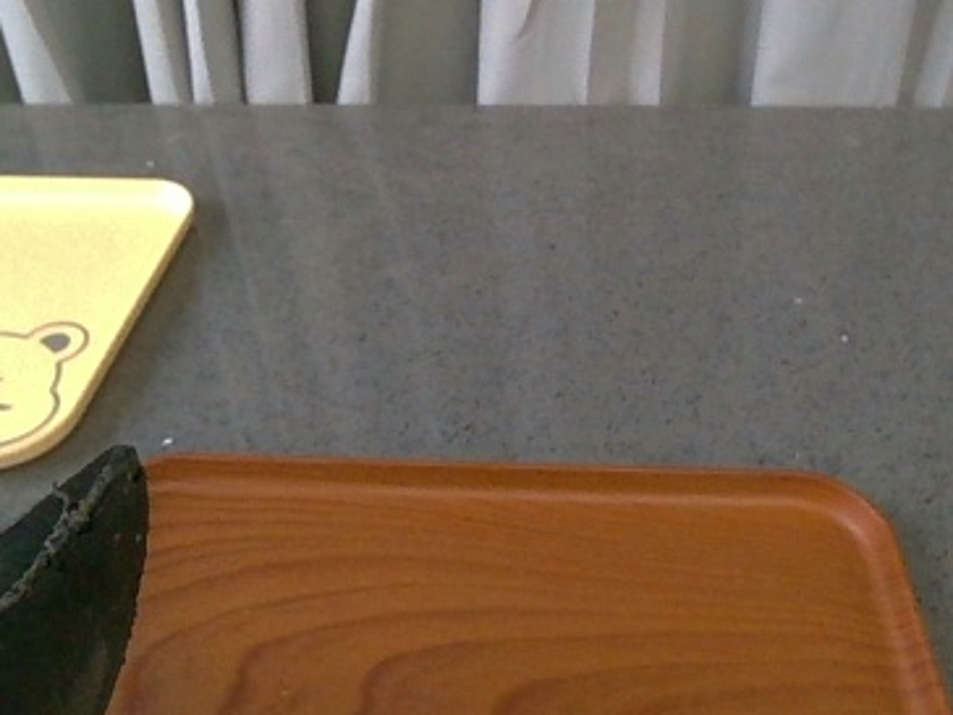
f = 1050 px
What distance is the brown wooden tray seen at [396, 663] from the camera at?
The brown wooden tray seen at [396, 663] is at a depth of 349mm.
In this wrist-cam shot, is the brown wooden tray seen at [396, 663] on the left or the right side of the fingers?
To bring the tool in line with the brown wooden tray seen at [396, 663], nudge it left.
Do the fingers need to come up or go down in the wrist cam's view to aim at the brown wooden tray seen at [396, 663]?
For the jaws to point directly at the brown wooden tray seen at [396, 663], the camera frame direction is down.
